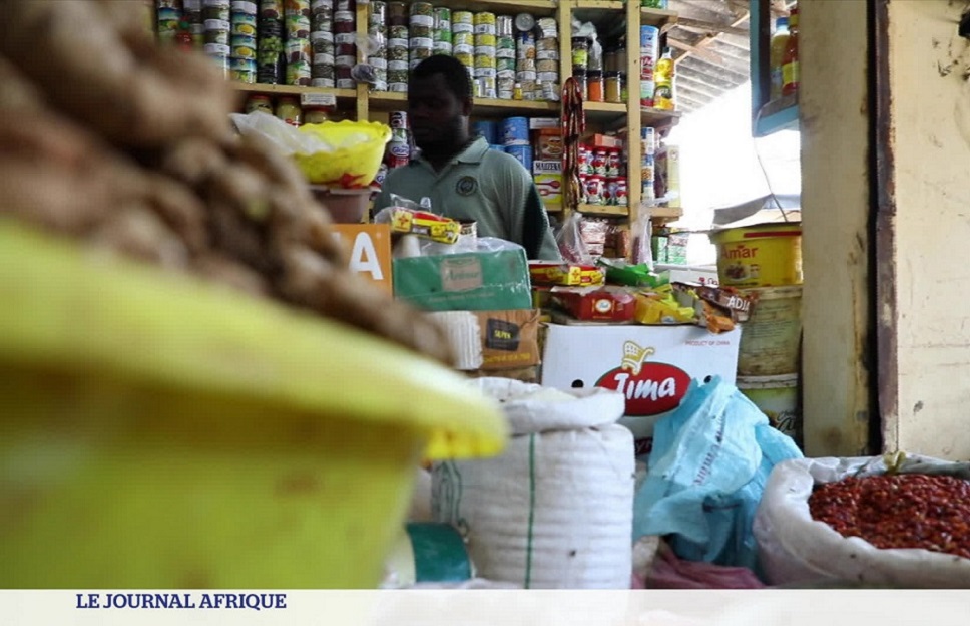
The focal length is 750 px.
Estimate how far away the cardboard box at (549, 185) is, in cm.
307.0
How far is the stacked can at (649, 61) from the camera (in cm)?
324.8
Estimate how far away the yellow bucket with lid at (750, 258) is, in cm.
203.7
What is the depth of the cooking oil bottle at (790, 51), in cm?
213.3
